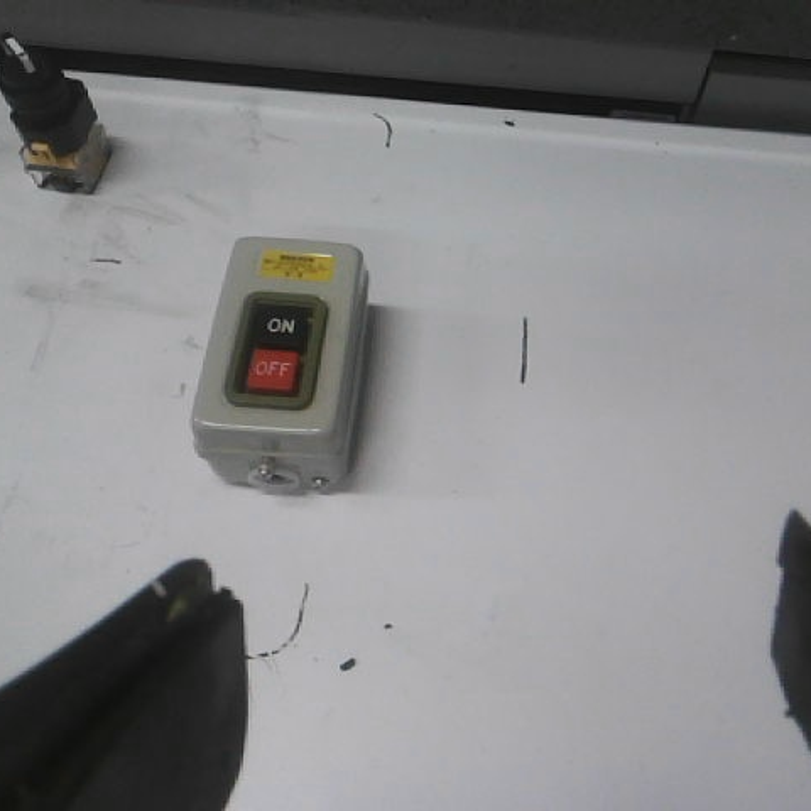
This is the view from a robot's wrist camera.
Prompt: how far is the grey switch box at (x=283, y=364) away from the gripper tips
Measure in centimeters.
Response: 22.4cm.

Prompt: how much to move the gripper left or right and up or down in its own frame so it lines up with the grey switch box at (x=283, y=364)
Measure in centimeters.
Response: Left by 8.3cm; down by 3.4cm.

